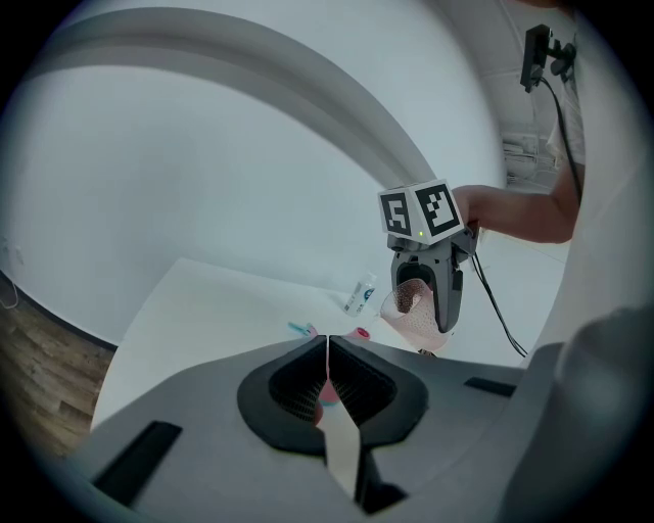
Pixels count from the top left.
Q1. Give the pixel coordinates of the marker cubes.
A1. (419, 211)

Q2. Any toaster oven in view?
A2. No.

